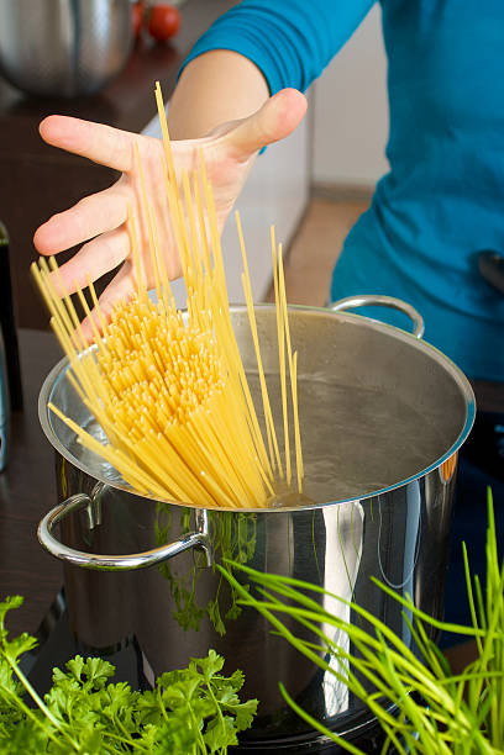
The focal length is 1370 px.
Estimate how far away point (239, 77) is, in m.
1.10
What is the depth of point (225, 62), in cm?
110.7
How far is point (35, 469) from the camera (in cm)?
106.4
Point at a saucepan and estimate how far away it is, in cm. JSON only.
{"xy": [314, 537], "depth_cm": 74.0}
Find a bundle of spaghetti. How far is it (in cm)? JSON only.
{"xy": [180, 367], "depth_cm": 74.3}
